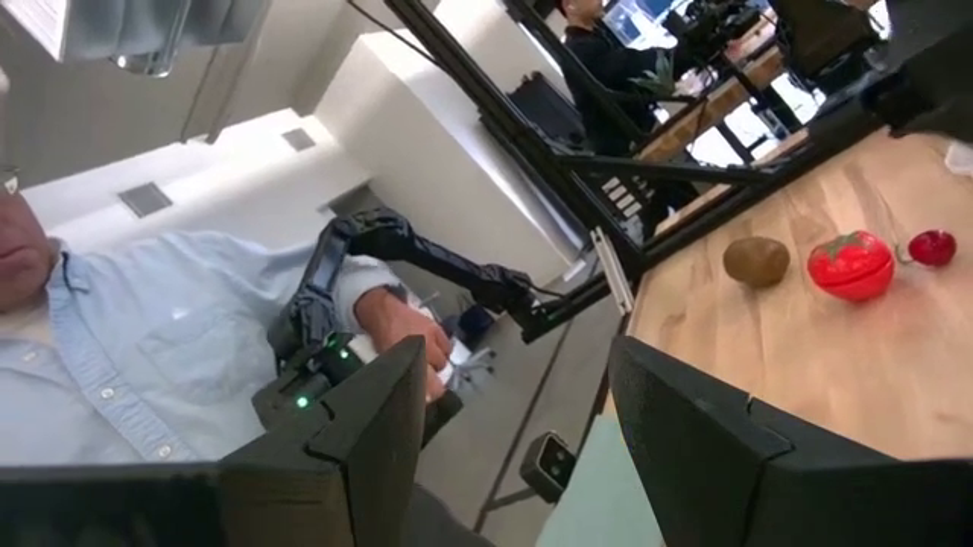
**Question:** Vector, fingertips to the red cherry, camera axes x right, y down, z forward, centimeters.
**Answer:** (31.3, -3.8, 24.4)

